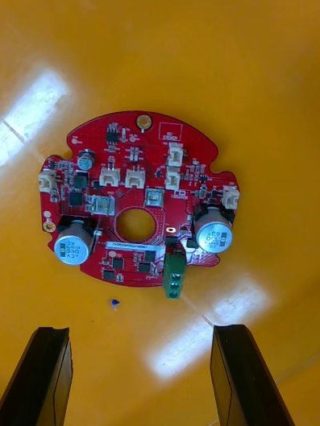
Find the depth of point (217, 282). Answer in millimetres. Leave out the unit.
172
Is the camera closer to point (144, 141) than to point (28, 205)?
yes
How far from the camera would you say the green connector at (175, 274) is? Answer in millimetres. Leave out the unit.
149
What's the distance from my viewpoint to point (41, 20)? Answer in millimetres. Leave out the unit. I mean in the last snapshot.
129
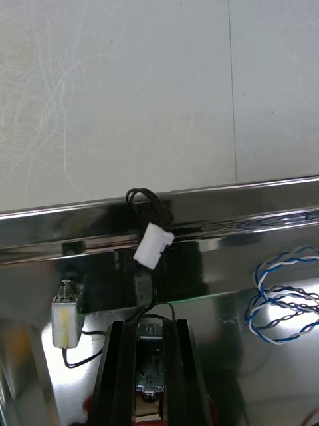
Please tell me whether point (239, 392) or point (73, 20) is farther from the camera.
point (239, 392)
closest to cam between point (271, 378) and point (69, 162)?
point (69, 162)
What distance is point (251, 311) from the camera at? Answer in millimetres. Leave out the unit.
133
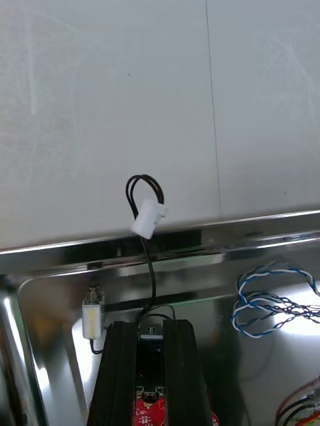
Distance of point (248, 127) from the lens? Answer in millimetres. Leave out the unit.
151
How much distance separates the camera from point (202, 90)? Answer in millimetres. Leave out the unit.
145
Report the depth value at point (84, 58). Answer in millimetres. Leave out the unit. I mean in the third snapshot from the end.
135
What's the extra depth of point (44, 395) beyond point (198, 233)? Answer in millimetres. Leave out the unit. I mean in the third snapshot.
42
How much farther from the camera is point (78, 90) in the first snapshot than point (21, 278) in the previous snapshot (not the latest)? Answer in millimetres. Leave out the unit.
22
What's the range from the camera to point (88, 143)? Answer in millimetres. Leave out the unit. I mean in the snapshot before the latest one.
111
